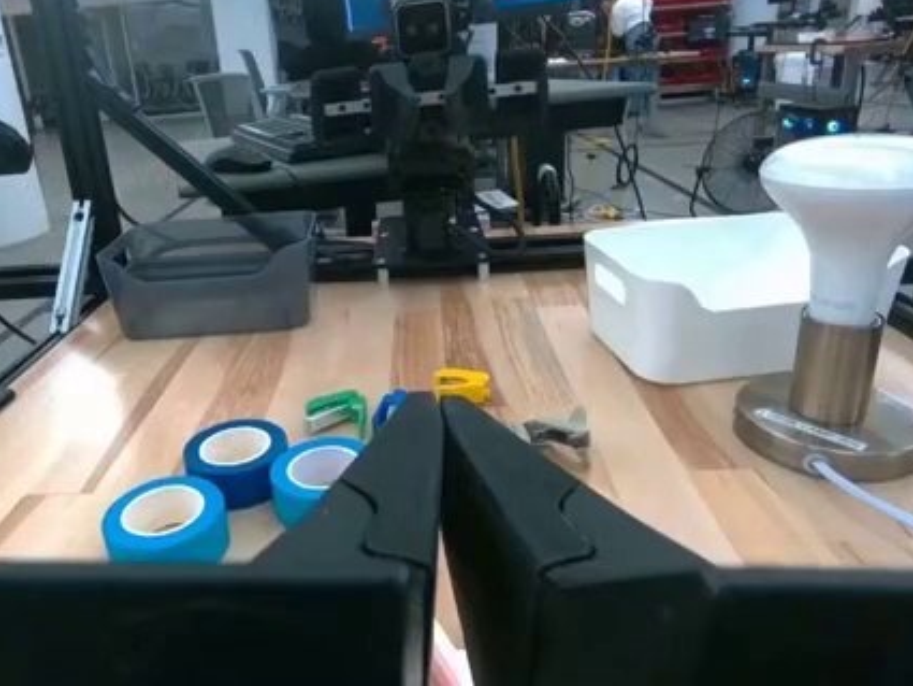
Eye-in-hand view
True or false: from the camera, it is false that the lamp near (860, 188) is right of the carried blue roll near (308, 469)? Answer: False.
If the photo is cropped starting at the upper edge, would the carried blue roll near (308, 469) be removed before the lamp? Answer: No.
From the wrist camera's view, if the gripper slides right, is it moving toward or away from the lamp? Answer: Toward.
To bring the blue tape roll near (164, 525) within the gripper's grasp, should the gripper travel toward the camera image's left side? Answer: Yes.
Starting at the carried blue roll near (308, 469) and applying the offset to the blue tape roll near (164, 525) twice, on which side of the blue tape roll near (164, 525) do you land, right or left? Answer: Left.
